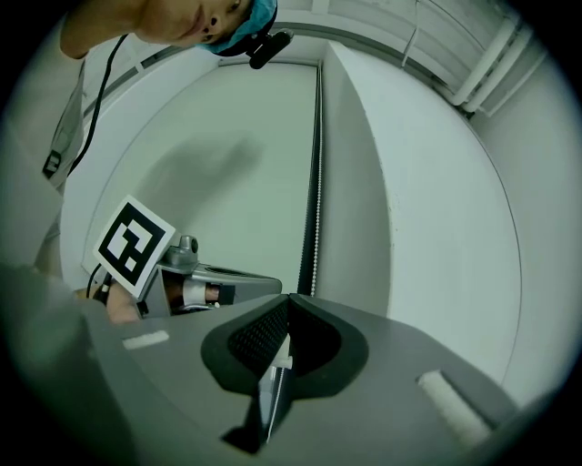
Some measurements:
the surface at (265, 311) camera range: 7.8 centimeters
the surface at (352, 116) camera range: 15.9 centimeters
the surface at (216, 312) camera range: 7.0 centimeters
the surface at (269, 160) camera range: 32.1 centimeters
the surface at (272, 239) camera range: 26.2 centimeters
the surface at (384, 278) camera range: 8.2 centimeters
